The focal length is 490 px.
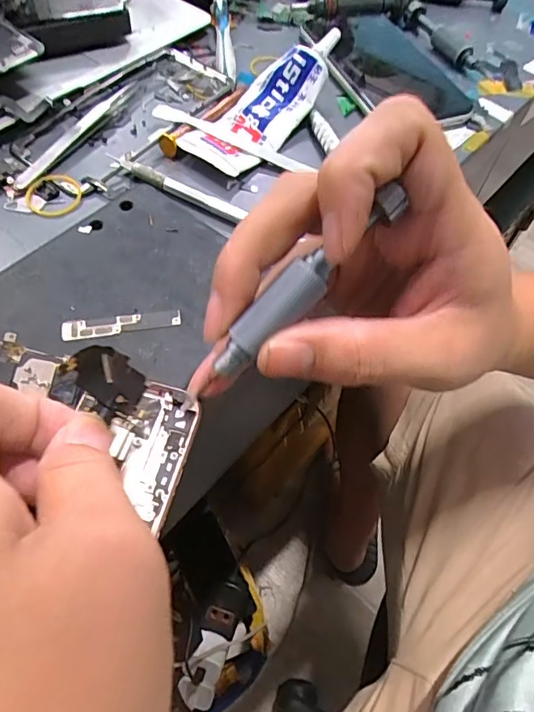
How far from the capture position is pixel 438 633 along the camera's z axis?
39.3 cm

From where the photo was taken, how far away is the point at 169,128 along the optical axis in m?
0.312

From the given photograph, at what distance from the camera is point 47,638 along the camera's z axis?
0.267 ft

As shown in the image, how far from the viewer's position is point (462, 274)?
172mm

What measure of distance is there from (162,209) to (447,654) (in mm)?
383

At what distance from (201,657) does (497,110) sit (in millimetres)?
601

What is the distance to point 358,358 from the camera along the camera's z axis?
162 millimetres

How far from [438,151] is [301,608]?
0.842 m

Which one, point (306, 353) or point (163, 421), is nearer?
point (306, 353)

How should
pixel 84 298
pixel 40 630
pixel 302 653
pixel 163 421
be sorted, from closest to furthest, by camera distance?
pixel 40 630
pixel 163 421
pixel 84 298
pixel 302 653

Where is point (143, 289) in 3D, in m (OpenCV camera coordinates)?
(-0.058, -0.031, 0.229)

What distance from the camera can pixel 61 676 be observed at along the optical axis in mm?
79

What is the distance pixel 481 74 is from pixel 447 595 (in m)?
0.416

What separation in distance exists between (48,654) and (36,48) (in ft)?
1.140

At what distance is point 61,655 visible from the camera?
3.18 inches

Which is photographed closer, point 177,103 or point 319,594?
point 177,103

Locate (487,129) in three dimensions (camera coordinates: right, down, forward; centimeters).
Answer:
(15.4, -15.8, 34.1)

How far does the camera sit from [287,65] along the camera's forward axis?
1.060ft

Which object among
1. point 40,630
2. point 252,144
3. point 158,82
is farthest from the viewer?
point 158,82

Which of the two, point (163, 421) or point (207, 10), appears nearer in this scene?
point (163, 421)

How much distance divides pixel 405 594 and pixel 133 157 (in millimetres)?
412

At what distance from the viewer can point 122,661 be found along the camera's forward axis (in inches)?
3.37

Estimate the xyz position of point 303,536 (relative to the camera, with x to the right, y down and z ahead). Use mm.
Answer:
(65, 324, 877)
